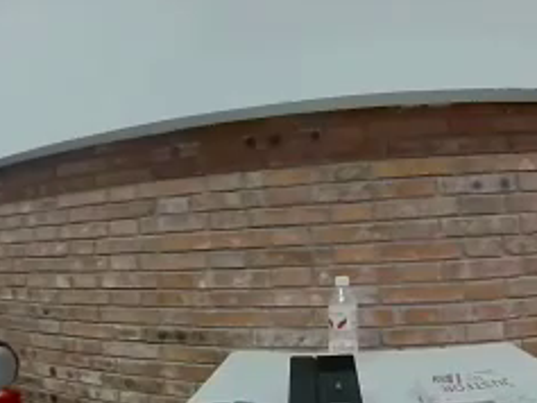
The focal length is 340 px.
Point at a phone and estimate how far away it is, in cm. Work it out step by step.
Position in the image: (325, 390)
Endpoints: (288, 390), (359, 390)
Apparent size = 359 − 288 = 71 px
Real size ≈ 11.8 cm
Depth = focal length × real size / apparent size = 340 × 11.8 / 71 = 56.5 cm
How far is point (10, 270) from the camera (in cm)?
129.1
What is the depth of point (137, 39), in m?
0.979
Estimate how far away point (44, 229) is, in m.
1.238
